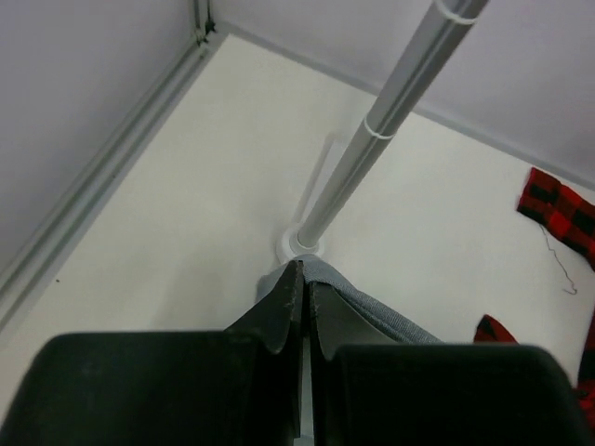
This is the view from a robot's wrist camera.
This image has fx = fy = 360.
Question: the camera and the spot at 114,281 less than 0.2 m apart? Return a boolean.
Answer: false

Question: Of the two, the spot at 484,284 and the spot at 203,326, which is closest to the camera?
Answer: the spot at 203,326

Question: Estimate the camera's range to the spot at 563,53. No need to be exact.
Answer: about 0.48 m

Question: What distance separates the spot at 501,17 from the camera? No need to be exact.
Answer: about 0.47 m

